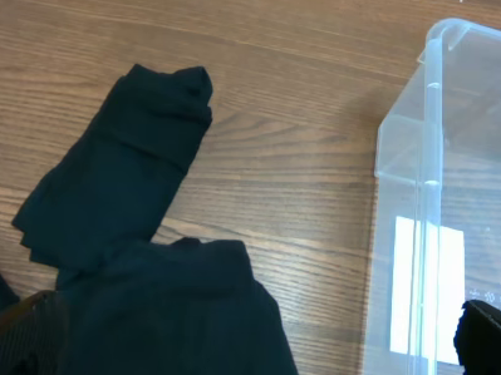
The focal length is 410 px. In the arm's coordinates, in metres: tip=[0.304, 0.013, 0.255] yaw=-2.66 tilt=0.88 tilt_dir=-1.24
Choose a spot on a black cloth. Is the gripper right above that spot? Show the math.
Black cloth: pixel (172, 309)
Where the gripper would land: (203, 335)
Gap right in the image ≈ -0.024 m
Gap up in the image ≈ 0.017 m
Image right, in the arm's axes = (cos(yaw), sin(yaw)) = (cos(-2.66), sin(-2.66)) = (-0.886, -0.463)
Image up, in the arm's axes = (-sin(yaw), cos(yaw)) = (0.463, -0.886)
Move = gap right × image right + gap up × image up = -0.024 × (-0.886, -0.463) + 0.017 × (0.463, -0.886) = (0.029, -0.004) m
Target = tip + move = (0.304, 0.013) + (0.029, -0.004) = (0.333, 0.009) m
Distance to move = √(0.029² + (-0.004)²) = 0.029 m
Lined up (within 0.02 m)? 0.029 ≥ 0.02, so no
